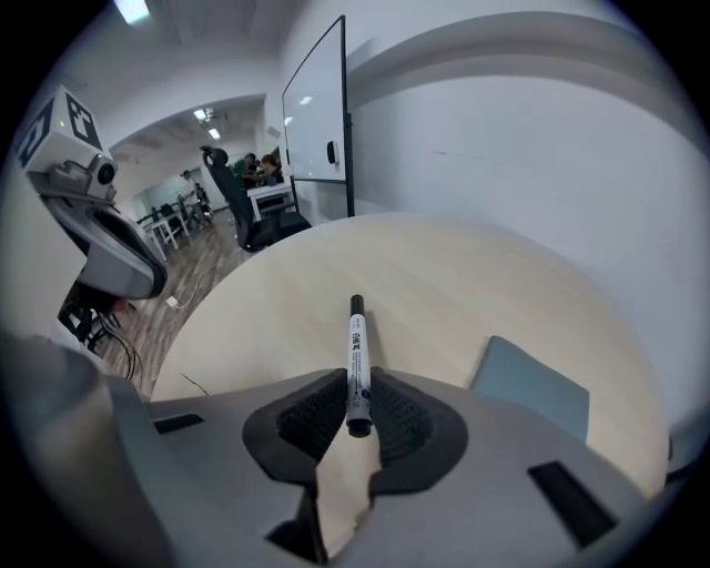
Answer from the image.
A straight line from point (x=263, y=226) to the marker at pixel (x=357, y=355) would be 58.6 in long.
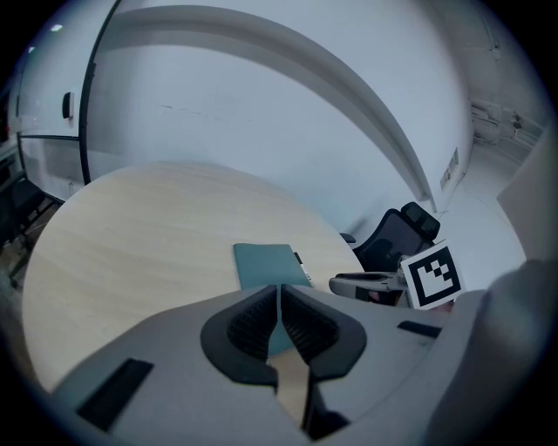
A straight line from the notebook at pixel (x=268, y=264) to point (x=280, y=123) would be 28.6 in long.
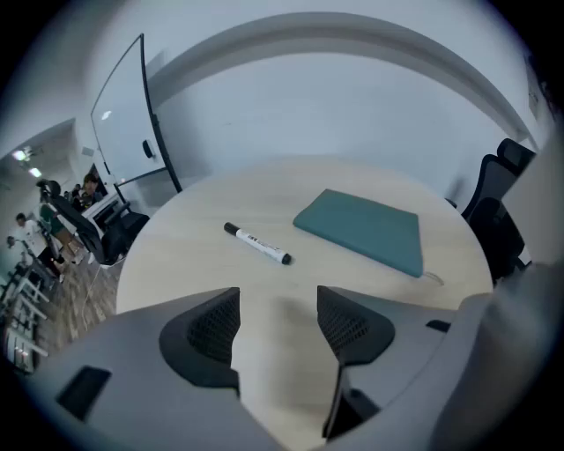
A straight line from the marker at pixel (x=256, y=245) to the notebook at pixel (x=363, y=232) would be 6.2 in long.
